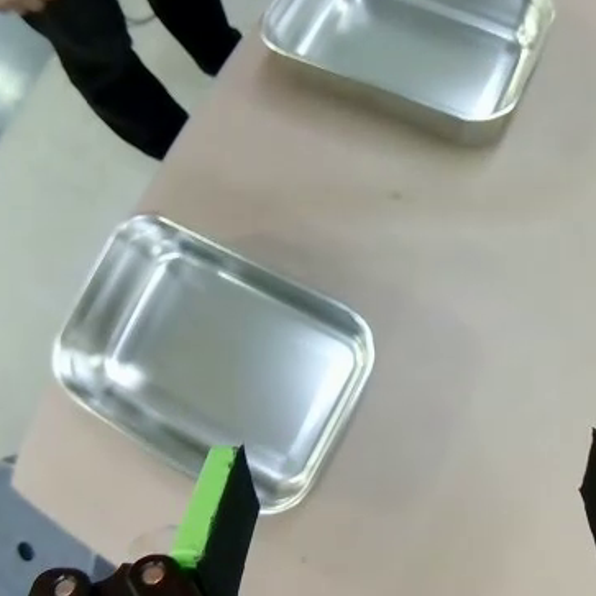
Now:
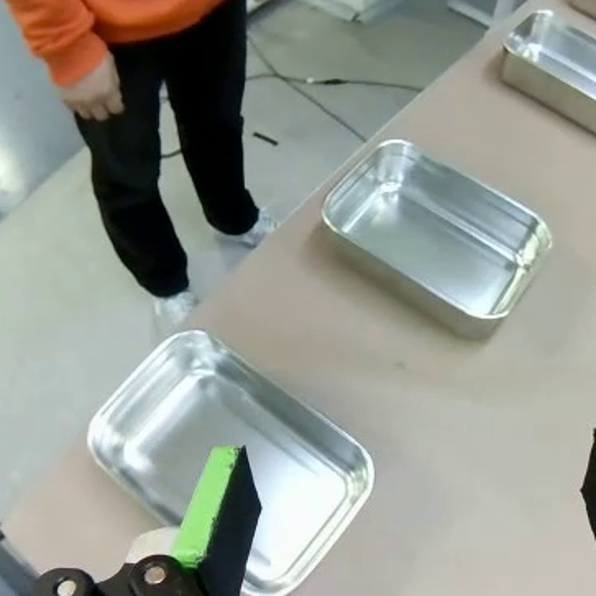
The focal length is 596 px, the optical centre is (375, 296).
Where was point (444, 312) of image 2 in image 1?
[436, 122]
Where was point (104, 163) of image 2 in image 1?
[68, 50]
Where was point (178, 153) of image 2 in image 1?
[152, 14]
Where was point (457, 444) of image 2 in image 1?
[479, 277]
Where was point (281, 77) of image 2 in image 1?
out of view
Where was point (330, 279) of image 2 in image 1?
[296, 110]
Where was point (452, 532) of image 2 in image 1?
[489, 387]
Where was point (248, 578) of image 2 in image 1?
[265, 483]
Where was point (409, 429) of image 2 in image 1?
[419, 269]
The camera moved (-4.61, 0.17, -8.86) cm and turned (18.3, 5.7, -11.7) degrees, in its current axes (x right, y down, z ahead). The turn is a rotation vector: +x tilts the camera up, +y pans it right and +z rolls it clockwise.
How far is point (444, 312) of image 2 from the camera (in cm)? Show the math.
Same point in image 1: (436, 122)
Lens distortion: small
With the camera's turn undone = (436, 122) rotated by (-18.3, -5.7, 11.7) degrees = (389, 326)
Disparity in x = 389 - 444 = -55 px
Pixels from centre = 389 - 375 = 14 px
Depth = (focal length · move right - pixels from centre · move ahead) / disparity = (596 · (-4.61) - 14 · (-8.86)) / (-55) = (-2747.56 - (-124.04)) / (-55) = -2623.52 / (-55) = 47.7 cm
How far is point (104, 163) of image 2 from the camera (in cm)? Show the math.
Same point in image 1: (68, 50)
Lens distortion: too large to triangulate
Depth ≈ 97.9 cm
